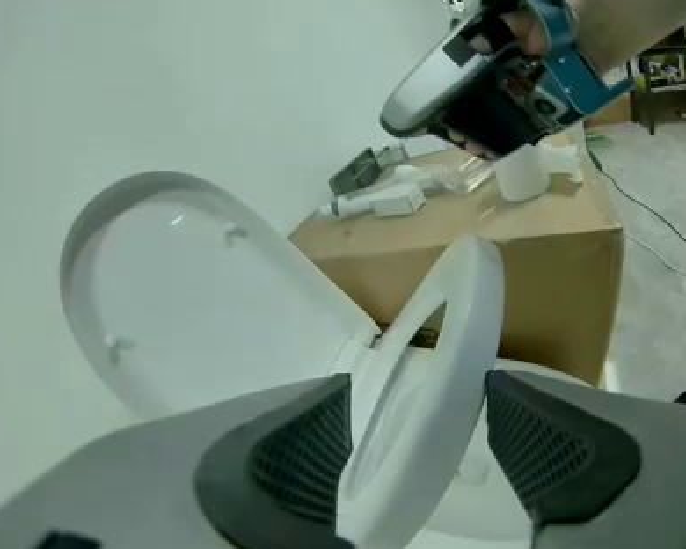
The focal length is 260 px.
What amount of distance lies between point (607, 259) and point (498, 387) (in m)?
0.342

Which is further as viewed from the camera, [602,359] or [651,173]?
[651,173]

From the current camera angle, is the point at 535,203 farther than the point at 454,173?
No

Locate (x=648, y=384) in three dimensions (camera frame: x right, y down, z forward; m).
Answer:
(0.822, 0.357, 0.419)

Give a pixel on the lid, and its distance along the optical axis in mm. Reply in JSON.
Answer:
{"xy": [173, 298], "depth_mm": 406}

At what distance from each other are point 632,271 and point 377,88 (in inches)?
57.32

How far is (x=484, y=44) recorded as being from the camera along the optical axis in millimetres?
116

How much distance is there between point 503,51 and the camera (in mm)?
115

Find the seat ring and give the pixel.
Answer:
(438, 363)

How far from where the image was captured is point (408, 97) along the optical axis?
146 mm

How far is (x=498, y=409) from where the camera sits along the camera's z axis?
0.246ft

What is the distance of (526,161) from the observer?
1.109 feet

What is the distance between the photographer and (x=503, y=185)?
1.298 feet

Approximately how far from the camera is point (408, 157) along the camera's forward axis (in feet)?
2.996

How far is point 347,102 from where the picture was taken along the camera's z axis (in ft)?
3.330

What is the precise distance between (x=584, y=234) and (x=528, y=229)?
0.262 feet

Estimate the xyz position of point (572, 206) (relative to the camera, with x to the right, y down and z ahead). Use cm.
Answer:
(32.8, -9.5, 28.4)

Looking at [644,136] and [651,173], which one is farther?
[644,136]

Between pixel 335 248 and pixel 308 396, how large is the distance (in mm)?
531
